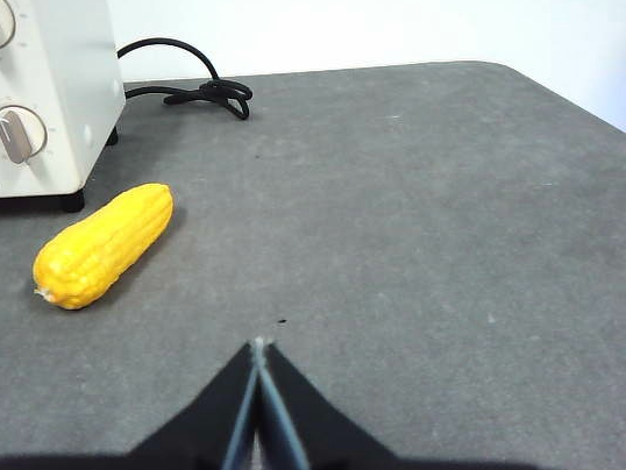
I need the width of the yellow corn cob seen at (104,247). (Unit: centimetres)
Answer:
About 4.3 centimetres across.
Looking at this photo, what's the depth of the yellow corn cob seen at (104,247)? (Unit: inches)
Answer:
It's 12.9 inches away.
